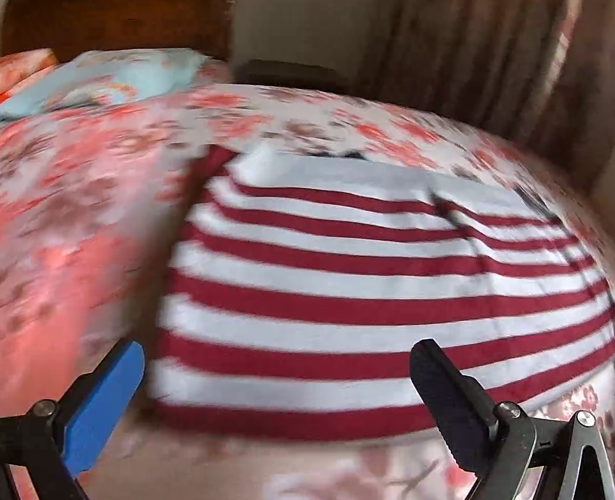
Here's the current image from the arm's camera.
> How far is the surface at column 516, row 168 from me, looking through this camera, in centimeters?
around 44.3 cm
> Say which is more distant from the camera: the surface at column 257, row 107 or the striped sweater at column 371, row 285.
the surface at column 257, row 107
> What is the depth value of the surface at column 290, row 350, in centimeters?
around 14.7 cm
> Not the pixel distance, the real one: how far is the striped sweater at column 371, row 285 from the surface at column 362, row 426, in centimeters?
around 7.9 cm
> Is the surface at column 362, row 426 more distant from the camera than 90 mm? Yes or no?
yes
